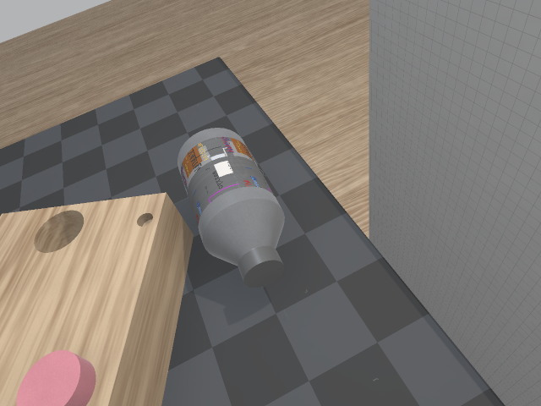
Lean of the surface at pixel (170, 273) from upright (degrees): 0
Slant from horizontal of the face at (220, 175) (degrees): 0
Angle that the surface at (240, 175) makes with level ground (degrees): 25
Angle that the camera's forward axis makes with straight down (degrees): 41
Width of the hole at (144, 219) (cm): 1.3
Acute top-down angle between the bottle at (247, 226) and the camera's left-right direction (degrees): 68
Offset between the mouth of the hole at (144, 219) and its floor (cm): 0.8
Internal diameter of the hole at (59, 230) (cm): 4.1
